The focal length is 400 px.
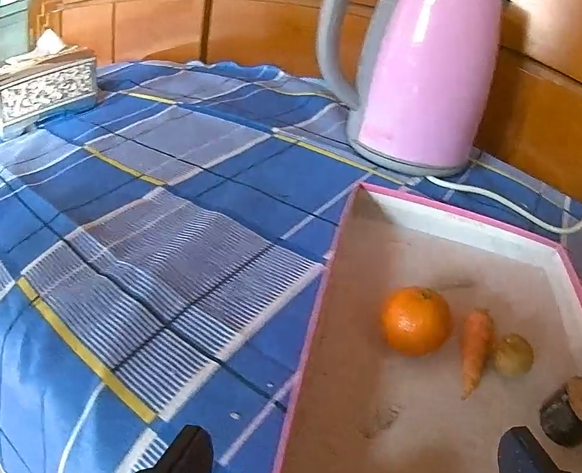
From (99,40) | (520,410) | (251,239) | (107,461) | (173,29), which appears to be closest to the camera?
(107,461)

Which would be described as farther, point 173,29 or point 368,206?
point 173,29

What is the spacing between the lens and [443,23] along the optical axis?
0.32 m

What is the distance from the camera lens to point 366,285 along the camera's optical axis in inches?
9.88

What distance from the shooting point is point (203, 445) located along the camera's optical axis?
94 millimetres

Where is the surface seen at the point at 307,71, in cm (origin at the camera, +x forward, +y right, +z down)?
(65.2, 1.9, -29.2)

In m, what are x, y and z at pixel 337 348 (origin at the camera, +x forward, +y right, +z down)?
(0.207, 0.025, 0.061)

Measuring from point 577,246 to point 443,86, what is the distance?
223 mm

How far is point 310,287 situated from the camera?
0.25m

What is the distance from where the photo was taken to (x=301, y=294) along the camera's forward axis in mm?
243

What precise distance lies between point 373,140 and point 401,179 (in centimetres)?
5.1

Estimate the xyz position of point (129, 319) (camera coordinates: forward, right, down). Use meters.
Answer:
(0.213, -0.095, 0.044)

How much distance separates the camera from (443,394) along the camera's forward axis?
0.613 ft

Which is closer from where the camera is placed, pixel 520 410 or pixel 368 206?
pixel 520 410

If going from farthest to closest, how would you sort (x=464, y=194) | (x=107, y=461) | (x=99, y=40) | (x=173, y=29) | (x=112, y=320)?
1. (x=99, y=40)
2. (x=173, y=29)
3. (x=464, y=194)
4. (x=112, y=320)
5. (x=107, y=461)

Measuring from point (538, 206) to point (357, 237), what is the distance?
262 mm

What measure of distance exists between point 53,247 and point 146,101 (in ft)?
1.17

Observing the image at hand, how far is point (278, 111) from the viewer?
1.696ft

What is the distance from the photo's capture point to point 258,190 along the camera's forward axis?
0.35 m

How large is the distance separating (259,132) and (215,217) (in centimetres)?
18.2

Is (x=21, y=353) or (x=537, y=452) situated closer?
(x=537, y=452)

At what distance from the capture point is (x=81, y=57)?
48.6cm

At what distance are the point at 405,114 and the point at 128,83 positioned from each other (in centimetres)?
50.8
